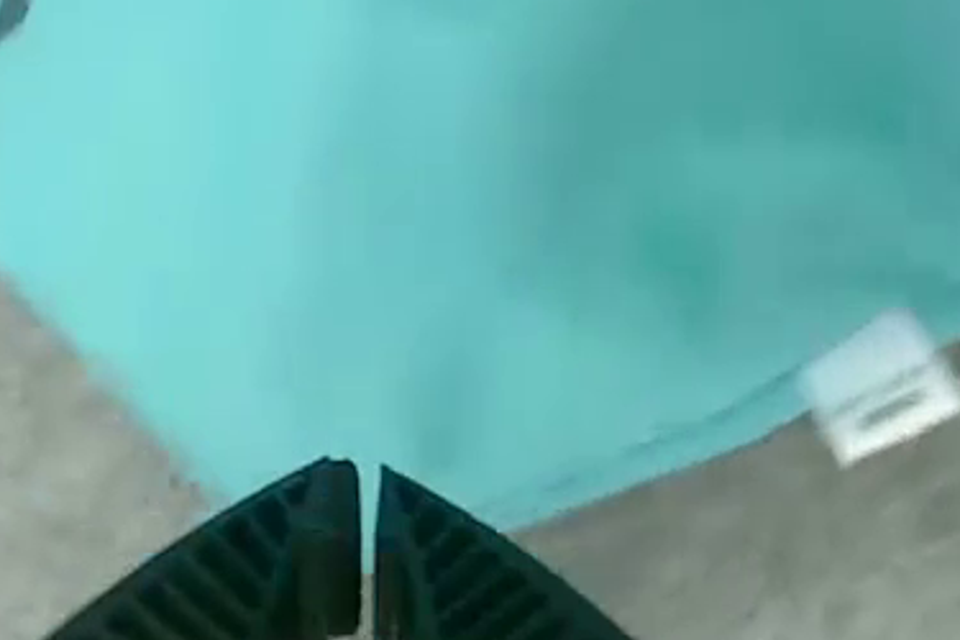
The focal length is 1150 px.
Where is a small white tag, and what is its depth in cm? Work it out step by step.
Position in the image: (884, 385)
Endpoints: (817, 416), (941, 355)
Size in the image = √((941 − 817)² + (416 − 355)²) = 138 px
True size ≈ 2.0 cm
Depth = focal length × true size ÷ size in the image = 1150 × 2.0 ÷ 138 = 16.7 cm
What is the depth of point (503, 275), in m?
0.173
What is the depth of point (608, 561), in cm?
20.1
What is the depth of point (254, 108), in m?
0.163
